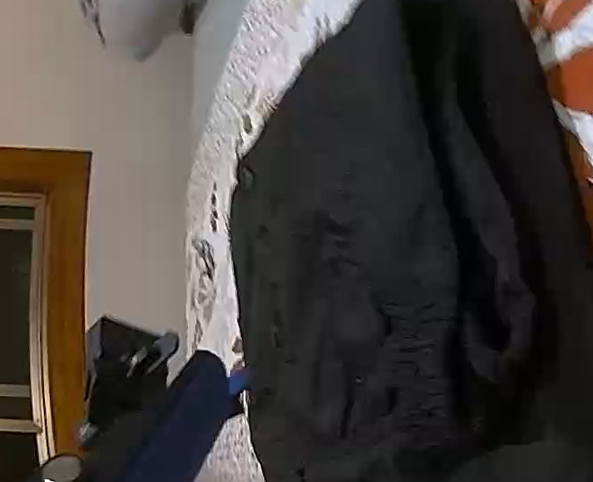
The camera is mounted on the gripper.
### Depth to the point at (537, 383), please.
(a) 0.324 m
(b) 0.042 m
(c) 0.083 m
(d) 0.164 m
d

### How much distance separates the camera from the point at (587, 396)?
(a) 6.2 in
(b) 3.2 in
a

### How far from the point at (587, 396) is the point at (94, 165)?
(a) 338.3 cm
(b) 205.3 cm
b

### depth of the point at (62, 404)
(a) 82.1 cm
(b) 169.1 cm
b

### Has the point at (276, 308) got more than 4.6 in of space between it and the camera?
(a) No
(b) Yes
b

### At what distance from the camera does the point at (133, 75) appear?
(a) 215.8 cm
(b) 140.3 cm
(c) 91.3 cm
a

